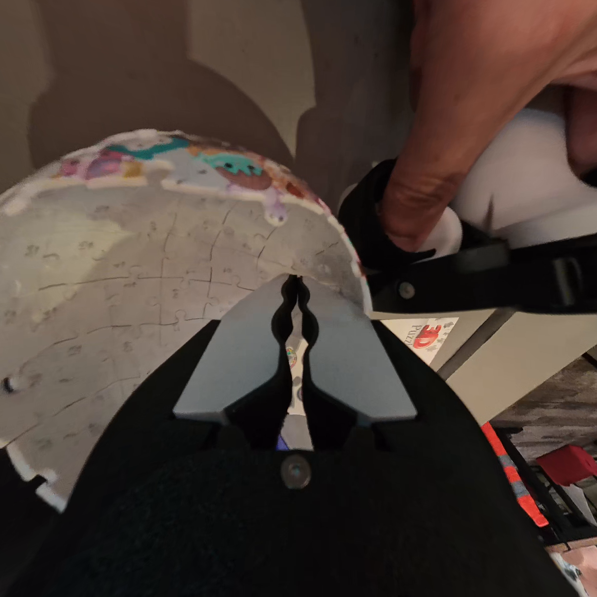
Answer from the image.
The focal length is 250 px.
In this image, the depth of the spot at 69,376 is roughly 0.101 m.
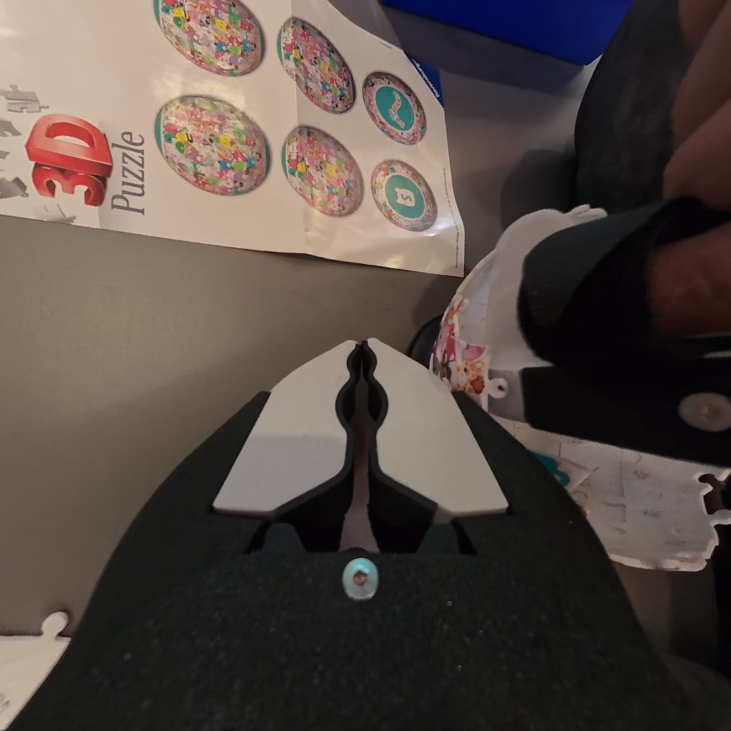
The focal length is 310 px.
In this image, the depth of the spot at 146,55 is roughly 0.127 m.
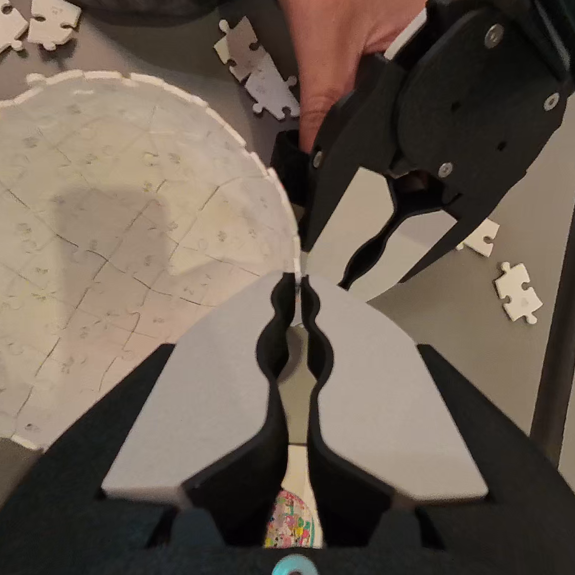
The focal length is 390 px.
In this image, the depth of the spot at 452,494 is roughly 0.060 m.
